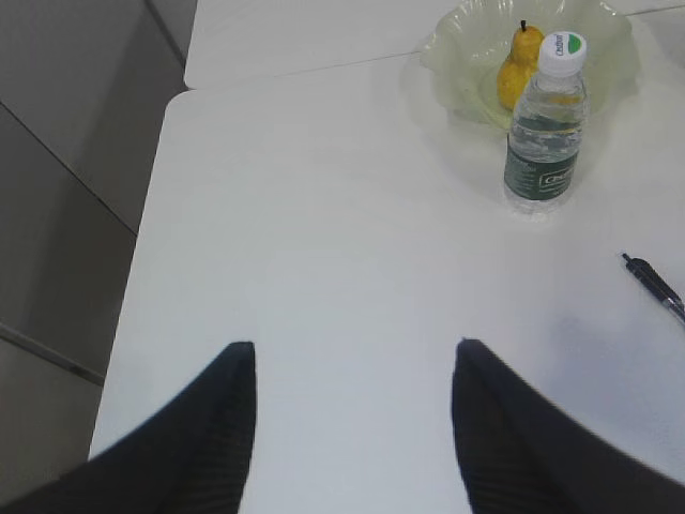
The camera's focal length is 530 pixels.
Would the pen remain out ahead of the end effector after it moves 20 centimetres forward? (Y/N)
Y

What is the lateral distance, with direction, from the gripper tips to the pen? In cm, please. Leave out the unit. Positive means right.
25.3

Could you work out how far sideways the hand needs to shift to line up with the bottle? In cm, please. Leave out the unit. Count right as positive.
15.7

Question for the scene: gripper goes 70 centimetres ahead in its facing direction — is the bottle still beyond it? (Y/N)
N

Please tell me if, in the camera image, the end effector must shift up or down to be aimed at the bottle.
up

